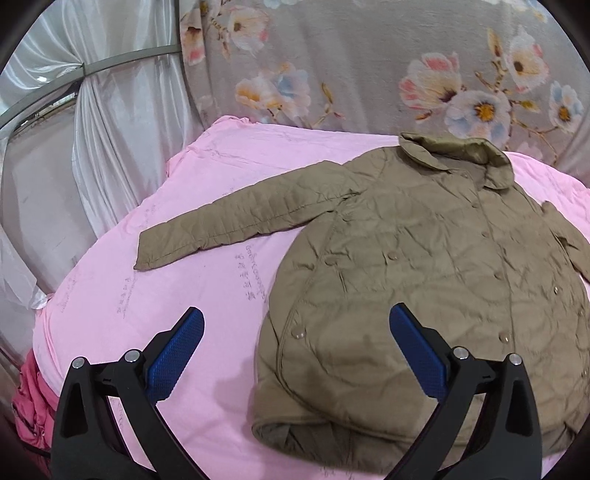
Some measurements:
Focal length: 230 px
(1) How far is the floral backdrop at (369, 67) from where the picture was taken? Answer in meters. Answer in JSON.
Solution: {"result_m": 0.442}
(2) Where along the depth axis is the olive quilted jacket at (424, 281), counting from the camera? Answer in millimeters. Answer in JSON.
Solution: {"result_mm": 219}
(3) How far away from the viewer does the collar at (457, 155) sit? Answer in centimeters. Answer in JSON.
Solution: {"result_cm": 39.3}
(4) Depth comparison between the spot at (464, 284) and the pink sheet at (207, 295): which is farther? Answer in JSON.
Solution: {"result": "pink sheet at (207, 295)"}
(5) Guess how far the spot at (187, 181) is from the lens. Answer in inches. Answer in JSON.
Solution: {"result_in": 21.2}
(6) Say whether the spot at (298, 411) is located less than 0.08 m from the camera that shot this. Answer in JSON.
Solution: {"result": false}
